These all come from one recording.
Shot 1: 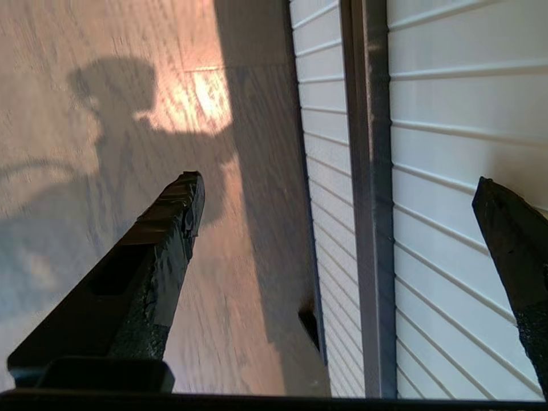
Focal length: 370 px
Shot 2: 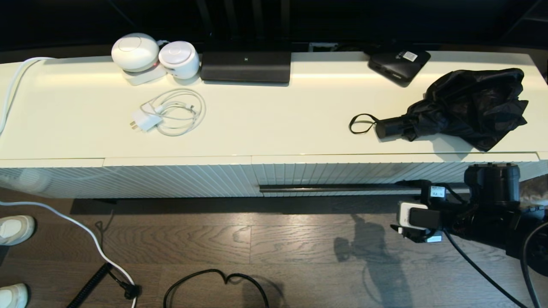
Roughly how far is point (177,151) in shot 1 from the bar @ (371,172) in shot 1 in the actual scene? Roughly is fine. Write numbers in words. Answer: three hundred one millimetres
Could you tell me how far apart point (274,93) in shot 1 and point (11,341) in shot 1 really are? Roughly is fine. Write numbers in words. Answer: four hundred twenty-five millimetres
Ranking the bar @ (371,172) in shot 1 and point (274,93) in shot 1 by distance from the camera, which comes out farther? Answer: point (274,93) in shot 1
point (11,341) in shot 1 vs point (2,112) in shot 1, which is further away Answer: point (11,341) in shot 1
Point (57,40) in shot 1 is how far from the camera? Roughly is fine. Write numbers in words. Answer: three hundred eighty-seven millimetres
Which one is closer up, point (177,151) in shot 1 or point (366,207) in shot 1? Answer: point (366,207) in shot 1
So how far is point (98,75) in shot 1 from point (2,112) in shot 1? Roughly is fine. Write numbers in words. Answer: one hundred millimetres
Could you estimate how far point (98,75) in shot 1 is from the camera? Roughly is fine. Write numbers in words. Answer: four hundred four millimetres
